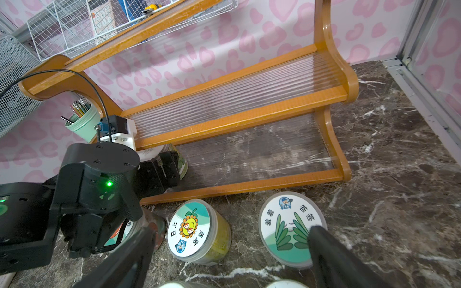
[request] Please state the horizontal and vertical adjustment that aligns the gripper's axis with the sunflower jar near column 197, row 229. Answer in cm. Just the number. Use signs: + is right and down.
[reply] [-5.1, 13.5]
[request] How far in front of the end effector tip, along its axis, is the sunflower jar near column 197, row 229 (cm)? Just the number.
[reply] 10.7
